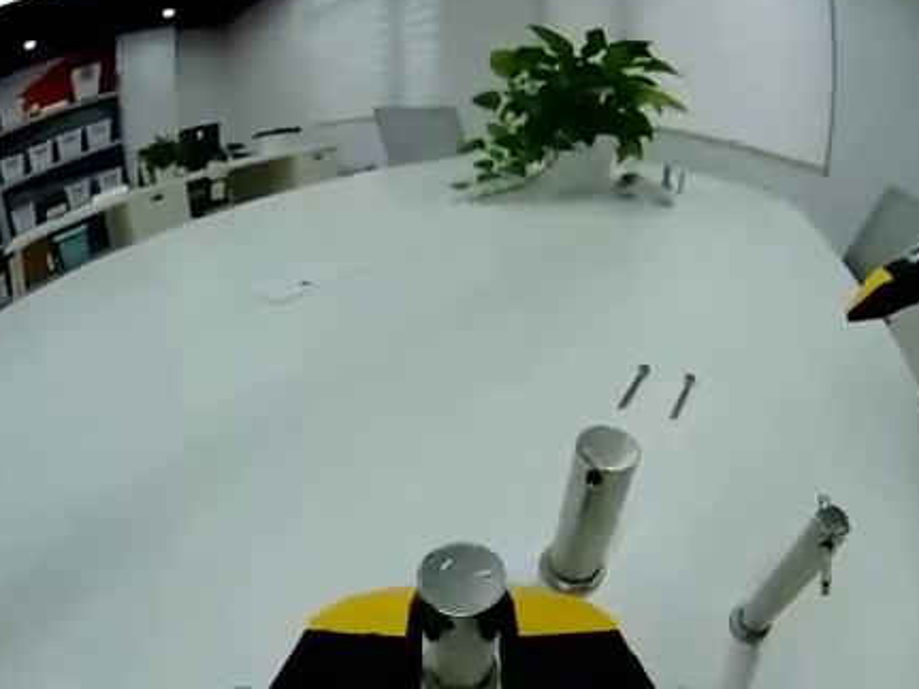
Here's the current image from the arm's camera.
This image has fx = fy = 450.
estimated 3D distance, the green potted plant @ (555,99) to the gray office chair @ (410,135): 28.5 in
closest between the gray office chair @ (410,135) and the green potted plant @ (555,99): the green potted plant
